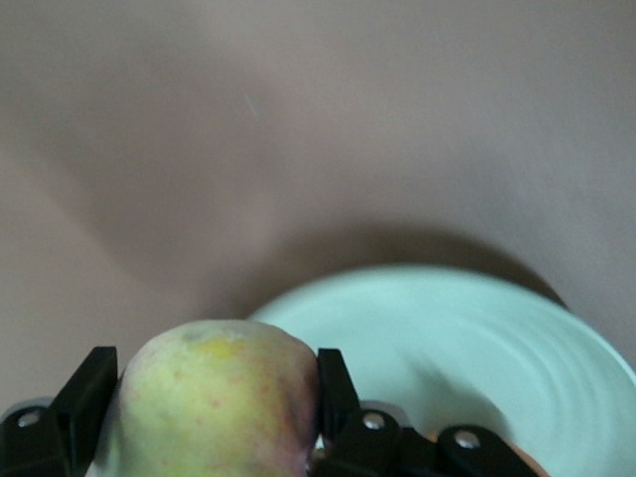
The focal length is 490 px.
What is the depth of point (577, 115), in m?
0.213
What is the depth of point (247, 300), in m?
0.267
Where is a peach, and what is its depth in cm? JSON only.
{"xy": [213, 406], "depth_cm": 12.2}
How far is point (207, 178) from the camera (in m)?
0.247
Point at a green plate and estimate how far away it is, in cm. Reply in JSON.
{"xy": [477, 356], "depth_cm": 25.4}
